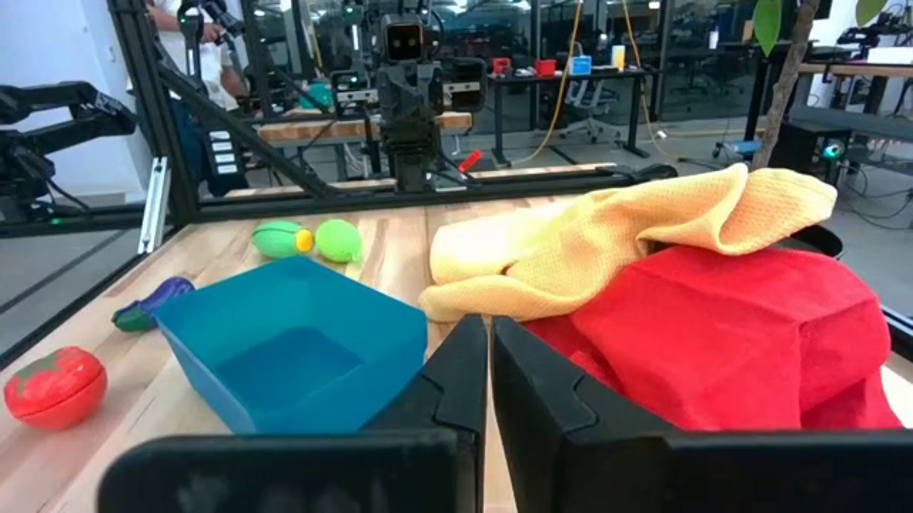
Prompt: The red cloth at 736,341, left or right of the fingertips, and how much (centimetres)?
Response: Right: 13.8 cm

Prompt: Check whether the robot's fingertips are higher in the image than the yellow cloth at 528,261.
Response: Nope

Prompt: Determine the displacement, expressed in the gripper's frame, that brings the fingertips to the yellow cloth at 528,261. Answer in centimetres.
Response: Right: 5.6 cm, down: 9.2 cm, forward: 28.5 cm

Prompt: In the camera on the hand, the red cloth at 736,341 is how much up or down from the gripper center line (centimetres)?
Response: Down: 7.1 cm

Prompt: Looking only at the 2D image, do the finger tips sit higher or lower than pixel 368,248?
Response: Lower

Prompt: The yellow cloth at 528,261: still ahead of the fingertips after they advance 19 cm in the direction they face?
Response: Yep

